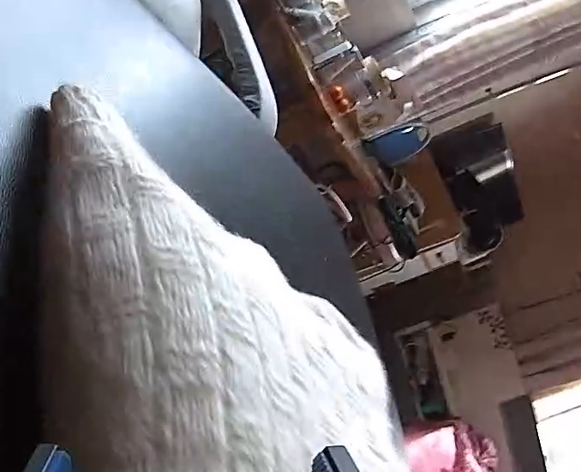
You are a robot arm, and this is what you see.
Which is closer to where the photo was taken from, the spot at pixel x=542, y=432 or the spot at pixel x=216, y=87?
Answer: the spot at pixel x=216, y=87
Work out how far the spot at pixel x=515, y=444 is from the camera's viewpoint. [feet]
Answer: approx. 8.4 ft
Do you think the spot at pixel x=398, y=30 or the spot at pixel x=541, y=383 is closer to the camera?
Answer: the spot at pixel x=398, y=30
